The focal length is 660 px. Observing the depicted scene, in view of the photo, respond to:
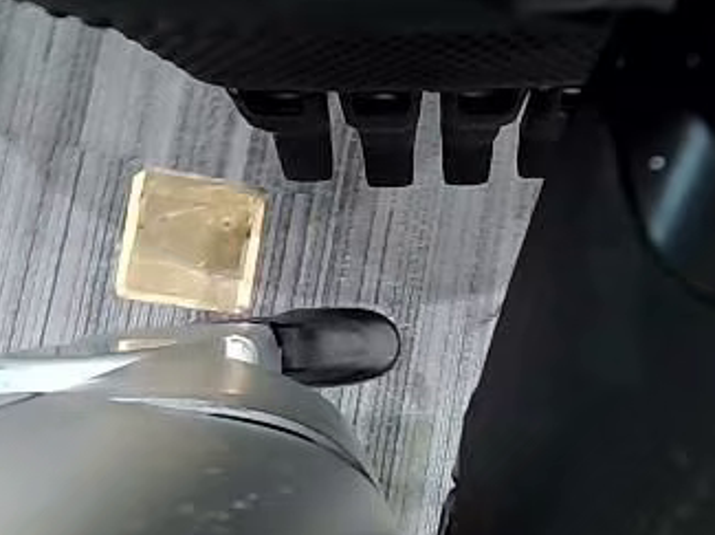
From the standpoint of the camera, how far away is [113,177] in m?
0.64

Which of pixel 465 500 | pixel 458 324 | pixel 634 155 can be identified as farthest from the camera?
pixel 458 324

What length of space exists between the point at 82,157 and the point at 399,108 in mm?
580

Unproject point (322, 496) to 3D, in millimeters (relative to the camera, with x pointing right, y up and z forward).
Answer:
(-5, -34, 100)

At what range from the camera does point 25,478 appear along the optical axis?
6.7 centimetres

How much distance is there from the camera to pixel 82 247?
630 millimetres

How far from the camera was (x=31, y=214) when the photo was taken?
632 millimetres

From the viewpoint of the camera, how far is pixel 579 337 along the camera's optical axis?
5.4 centimetres

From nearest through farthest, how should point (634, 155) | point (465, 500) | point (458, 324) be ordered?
point (634, 155)
point (465, 500)
point (458, 324)

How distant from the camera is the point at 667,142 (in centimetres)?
4.5

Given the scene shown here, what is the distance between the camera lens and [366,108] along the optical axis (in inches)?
4.55

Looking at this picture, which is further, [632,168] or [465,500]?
[465,500]

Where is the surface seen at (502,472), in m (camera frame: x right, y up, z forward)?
(0.015, -0.021, 0.065)

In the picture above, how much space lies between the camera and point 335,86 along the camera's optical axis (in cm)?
8.7

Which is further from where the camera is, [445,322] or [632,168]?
[445,322]

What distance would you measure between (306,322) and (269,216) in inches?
4.33

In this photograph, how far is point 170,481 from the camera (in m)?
0.07

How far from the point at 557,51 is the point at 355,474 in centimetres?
8.1

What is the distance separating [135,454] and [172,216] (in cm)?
57.5

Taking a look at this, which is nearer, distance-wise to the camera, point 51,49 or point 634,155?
point 634,155

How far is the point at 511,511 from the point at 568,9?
4.7cm

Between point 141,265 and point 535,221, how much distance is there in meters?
0.60

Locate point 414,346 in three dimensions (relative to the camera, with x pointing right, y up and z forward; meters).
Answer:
(0.055, -0.075, 0.618)
